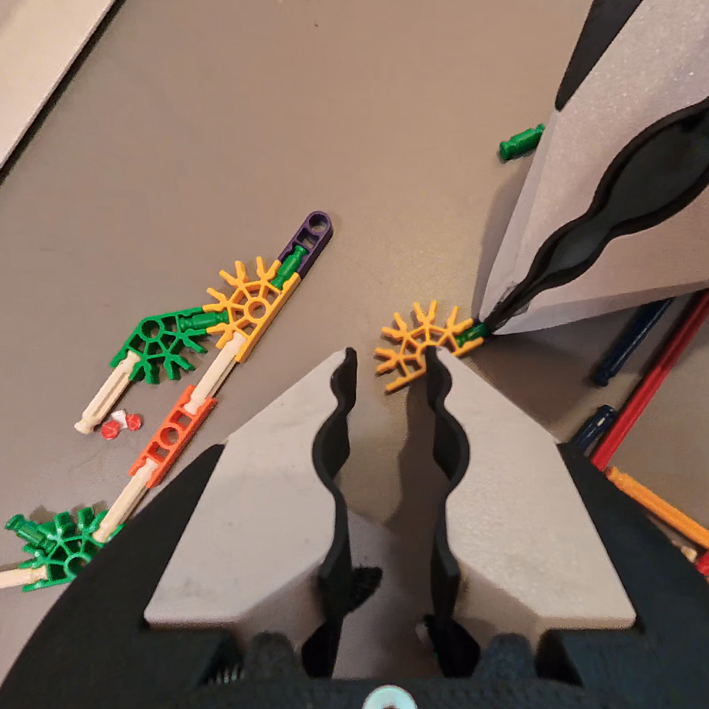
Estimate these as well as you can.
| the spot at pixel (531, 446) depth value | 3.5 in |
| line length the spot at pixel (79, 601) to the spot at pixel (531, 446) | 3.2 in |
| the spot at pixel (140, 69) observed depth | 7.6 in |
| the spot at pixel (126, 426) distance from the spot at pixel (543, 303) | 5.8 in |
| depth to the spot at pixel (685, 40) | 3.9 in |
